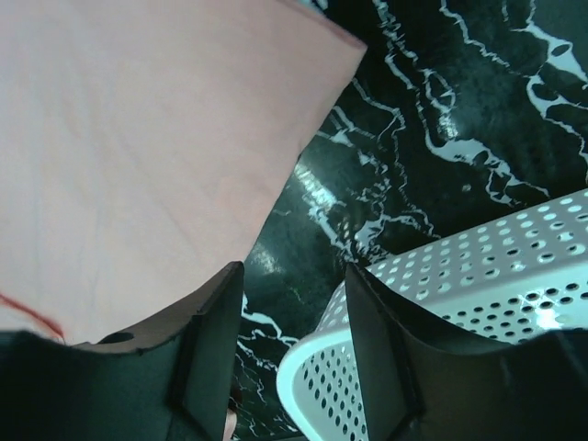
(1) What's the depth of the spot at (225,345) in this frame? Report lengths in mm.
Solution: 111 millimetres.
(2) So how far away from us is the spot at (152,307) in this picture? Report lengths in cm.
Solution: 35.6 centimetres.
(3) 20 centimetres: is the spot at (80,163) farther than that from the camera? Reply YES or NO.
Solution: YES.
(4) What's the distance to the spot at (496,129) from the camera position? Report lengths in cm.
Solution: 19.9 centimetres.
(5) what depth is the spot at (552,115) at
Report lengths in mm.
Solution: 189 millimetres.
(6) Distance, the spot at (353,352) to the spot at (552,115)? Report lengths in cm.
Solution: 22.1 centimetres.
